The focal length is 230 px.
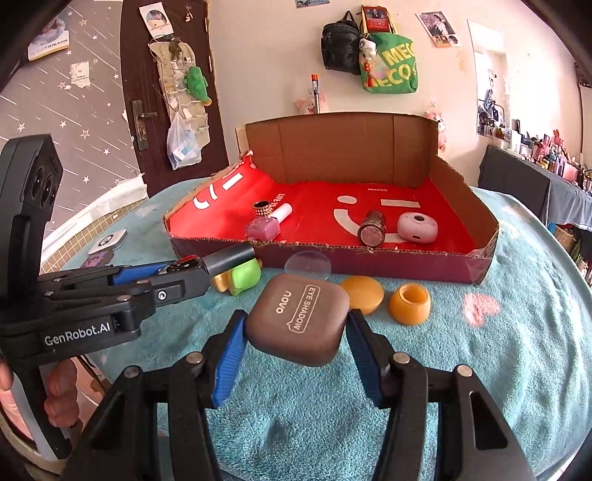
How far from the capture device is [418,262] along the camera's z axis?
0.176m

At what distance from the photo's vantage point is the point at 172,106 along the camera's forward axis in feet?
2.818

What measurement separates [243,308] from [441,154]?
5.017 feet

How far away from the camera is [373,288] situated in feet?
0.583

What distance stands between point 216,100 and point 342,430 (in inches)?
68.27

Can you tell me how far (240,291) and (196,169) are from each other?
1.266m

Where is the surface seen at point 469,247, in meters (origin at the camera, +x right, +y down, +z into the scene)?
(0.185, -0.010, 0.191)

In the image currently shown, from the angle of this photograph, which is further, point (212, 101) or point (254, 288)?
point (212, 101)

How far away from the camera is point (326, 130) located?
36.1cm

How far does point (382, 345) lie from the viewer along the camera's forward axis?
0.083m

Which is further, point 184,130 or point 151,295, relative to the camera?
point 184,130

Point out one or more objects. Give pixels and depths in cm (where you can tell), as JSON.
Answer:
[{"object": "brown eye shadow case", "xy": [298, 322], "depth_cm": 10.3}, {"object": "orange cup", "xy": [409, 303], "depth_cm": 15.7}, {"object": "orange lid", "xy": [363, 292], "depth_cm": 17.6}, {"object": "red-lined cardboard tray", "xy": [370, 259], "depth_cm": 18.7}, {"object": "clear round lid", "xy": [307, 263]}]

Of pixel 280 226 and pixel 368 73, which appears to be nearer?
pixel 280 226

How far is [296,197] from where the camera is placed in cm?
37.5

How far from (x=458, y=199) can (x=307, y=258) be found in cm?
20.9

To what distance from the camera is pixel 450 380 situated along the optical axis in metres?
0.062

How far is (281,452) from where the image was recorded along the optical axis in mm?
97

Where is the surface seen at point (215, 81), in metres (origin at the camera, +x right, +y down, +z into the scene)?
(-0.565, -1.229, 1.157)
